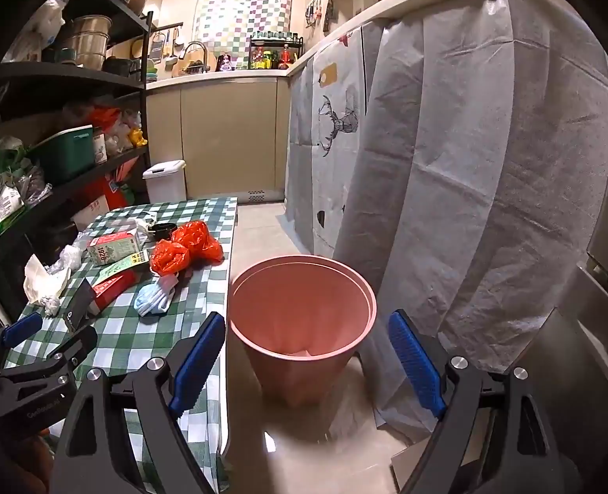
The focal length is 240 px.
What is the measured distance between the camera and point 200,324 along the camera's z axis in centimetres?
27.2

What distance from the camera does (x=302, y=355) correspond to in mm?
571

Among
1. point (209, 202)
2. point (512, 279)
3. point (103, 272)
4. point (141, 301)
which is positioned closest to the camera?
point (512, 279)

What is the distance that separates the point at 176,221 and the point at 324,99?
0.568 metres

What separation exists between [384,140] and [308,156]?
531mm

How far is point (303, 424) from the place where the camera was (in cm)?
42.9

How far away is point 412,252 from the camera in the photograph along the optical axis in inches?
14.65

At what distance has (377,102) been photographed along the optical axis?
0.382 metres

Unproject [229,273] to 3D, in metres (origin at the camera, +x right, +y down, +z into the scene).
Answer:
(-0.121, 0.042, 0.375)

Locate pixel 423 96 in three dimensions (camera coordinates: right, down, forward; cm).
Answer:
(19.9, -25.4, 31.1)

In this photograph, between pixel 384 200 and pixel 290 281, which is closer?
pixel 384 200

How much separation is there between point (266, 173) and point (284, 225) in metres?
0.364

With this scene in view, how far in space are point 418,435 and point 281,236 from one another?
1018mm

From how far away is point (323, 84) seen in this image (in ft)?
2.154

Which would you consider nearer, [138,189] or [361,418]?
[361,418]

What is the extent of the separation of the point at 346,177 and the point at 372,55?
0.327m

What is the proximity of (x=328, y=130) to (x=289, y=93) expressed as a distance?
2.436ft

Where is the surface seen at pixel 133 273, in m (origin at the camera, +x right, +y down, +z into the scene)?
(-0.288, 0.042, 0.331)

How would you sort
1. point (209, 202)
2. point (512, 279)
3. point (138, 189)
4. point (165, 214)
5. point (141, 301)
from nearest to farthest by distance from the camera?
point (512, 279) < point (141, 301) < point (165, 214) < point (209, 202) < point (138, 189)

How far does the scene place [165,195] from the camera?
1.049m

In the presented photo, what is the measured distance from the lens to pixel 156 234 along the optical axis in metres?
0.440

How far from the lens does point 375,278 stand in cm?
47.0

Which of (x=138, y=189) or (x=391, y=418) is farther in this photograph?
(x=138, y=189)
